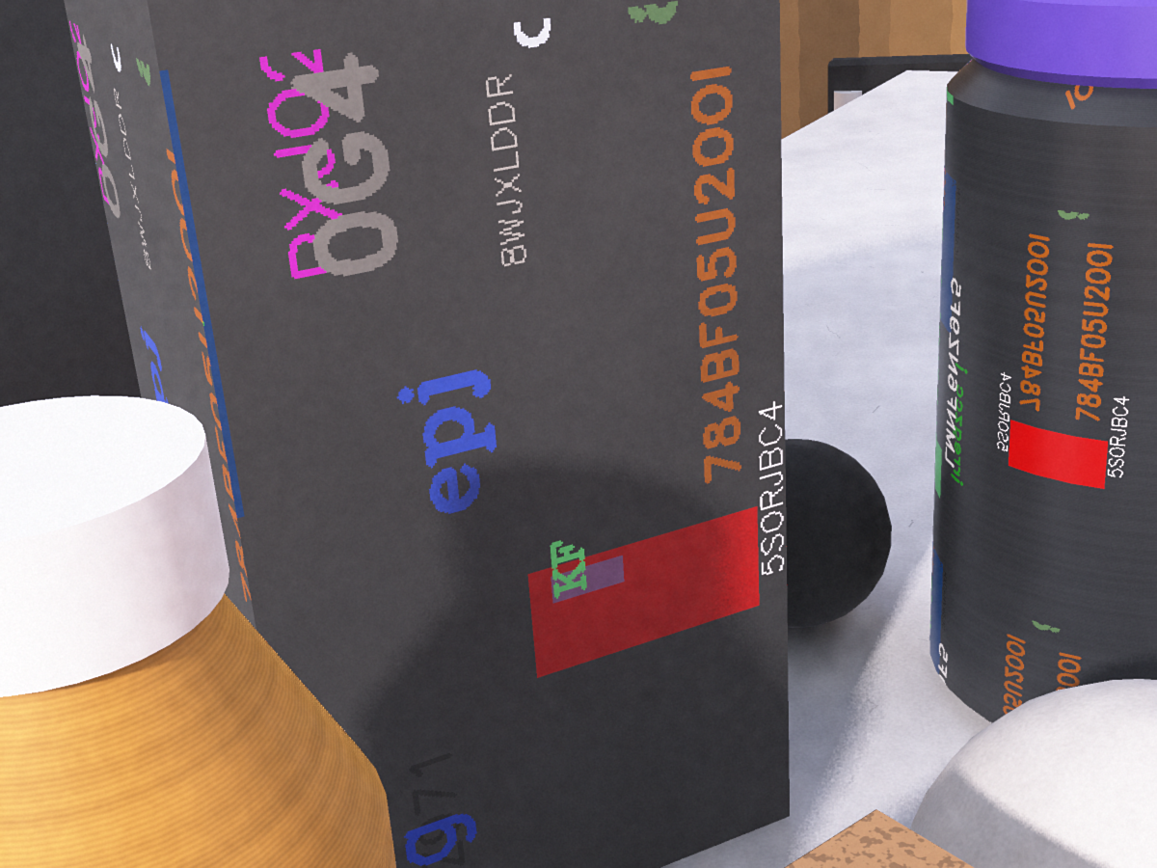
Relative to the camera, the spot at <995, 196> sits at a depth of 10.1 inches.
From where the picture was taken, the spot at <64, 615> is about 4.5 inches away.
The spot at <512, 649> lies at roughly 9.3 inches from the camera.
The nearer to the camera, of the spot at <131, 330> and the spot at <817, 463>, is the spot at <131, 330>.
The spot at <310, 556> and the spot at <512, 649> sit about 1.5 inches from each other.
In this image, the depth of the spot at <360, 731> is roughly 9.0 inches.
